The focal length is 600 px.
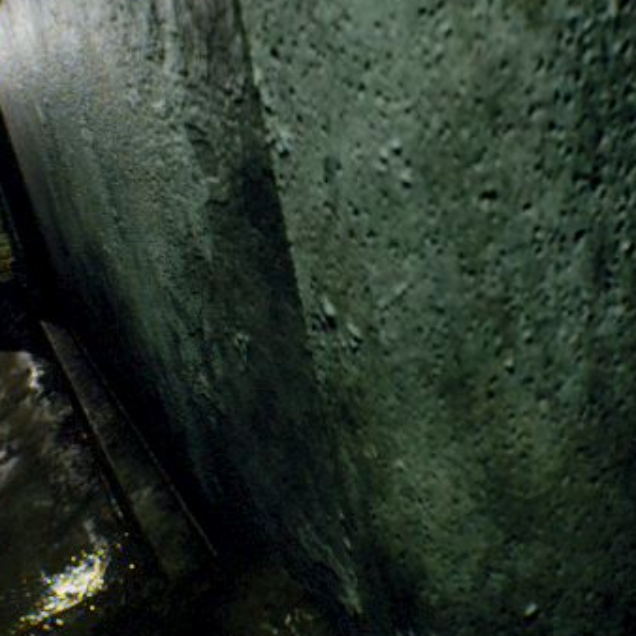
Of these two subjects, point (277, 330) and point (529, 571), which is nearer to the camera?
point (529, 571)

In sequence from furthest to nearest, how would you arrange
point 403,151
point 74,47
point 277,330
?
point 74,47, point 277,330, point 403,151

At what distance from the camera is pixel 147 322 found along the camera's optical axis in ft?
3.96

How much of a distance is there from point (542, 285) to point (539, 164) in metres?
0.09

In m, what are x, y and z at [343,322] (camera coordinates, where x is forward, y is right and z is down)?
(0.50, 0.02, 0.00)

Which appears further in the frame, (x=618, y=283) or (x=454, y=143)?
(x=618, y=283)

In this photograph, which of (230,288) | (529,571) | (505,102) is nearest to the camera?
(505,102)

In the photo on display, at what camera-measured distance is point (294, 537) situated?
81 cm

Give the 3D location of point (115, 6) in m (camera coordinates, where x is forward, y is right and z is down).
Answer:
(0.71, -0.25, -0.38)

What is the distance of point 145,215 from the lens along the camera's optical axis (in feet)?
3.06

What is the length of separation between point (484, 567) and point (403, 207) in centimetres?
31

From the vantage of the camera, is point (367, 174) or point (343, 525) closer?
point (367, 174)

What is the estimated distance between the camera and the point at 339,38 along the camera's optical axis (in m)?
0.38

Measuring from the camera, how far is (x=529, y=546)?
50cm

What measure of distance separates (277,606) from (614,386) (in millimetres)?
575

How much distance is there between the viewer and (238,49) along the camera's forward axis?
1.55ft

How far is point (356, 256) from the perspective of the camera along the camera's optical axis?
0.45 m

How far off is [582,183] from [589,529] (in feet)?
0.93

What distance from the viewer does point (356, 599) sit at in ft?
2.24

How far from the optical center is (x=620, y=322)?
44 cm

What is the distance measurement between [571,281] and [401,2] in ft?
0.73

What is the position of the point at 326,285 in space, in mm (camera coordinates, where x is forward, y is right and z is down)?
(493, 8, -29)

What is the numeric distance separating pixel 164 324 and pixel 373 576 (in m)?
0.60
